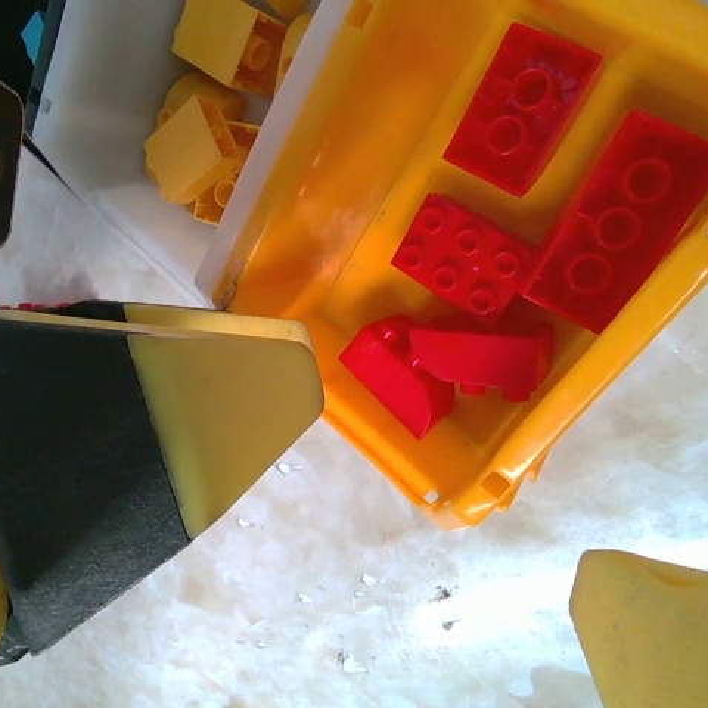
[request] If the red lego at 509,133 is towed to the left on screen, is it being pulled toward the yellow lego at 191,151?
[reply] yes
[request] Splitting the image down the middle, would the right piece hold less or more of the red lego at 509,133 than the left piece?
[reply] more
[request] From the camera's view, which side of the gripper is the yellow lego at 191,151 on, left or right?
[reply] left
